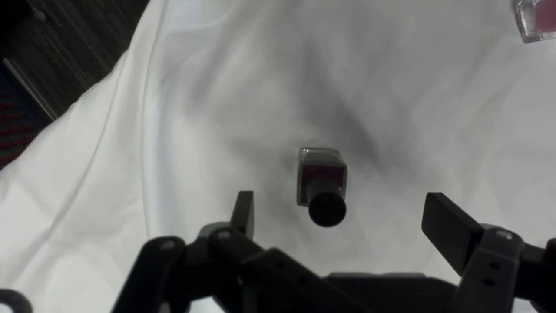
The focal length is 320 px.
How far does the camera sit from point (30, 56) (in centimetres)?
107.5

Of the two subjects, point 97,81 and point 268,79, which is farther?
point 97,81

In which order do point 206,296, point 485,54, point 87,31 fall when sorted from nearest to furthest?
point 206,296 < point 485,54 < point 87,31

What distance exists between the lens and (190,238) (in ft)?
0.763

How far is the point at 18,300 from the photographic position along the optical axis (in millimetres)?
251

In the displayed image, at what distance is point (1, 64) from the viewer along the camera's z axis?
1047 mm

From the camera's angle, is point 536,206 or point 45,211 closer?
point 536,206

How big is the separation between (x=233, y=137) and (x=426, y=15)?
0.468ft

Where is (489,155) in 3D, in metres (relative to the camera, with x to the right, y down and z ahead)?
(0.136, -0.002, 0.207)

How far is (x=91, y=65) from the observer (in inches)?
42.10

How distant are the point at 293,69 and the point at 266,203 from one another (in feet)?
0.306

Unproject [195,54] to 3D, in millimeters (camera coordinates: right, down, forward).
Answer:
(-54, -67, 205)

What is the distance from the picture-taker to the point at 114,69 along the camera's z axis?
21.7 centimetres

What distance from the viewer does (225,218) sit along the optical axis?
0.230 m

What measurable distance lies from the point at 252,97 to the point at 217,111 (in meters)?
0.025

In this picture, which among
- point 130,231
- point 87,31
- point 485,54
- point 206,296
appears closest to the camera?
point 206,296

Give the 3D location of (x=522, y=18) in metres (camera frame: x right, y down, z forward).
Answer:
(0.144, -0.084, 0.190)

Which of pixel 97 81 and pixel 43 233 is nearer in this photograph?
pixel 43 233

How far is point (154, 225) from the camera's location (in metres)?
0.221

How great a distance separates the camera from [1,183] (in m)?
0.236

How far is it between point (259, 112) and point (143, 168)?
86 mm

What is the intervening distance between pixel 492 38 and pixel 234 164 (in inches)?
7.09

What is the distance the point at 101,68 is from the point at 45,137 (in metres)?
0.988
